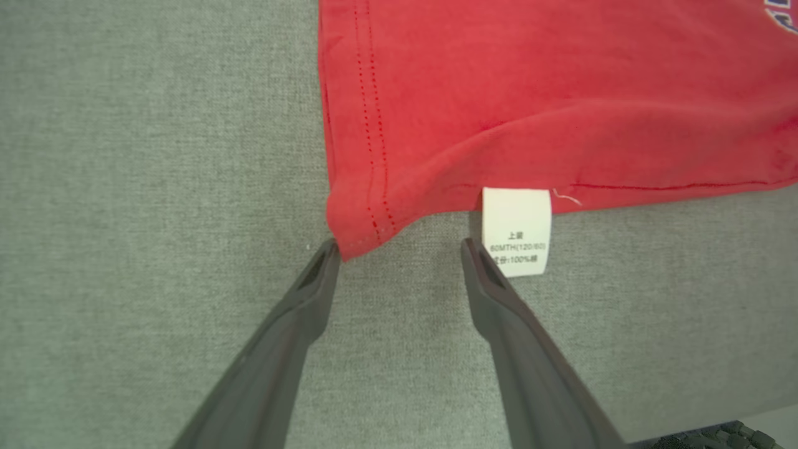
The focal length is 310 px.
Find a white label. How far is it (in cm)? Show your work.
Pixel: (516, 207)
Endpoints: (516, 276), (517, 189)
Apparent span = √((517 - 516)² + (276 - 189)²) = 87 px
Real span ≈ 3.0 cm
Depth = focal length × real span / apparent span = 310 × 3.0 / 87 = 10.7 cm
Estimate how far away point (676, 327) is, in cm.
12.3
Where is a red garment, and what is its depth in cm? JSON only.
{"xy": [480, 120], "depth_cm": 11.2}
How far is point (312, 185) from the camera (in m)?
0.107
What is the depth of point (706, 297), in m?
0.124
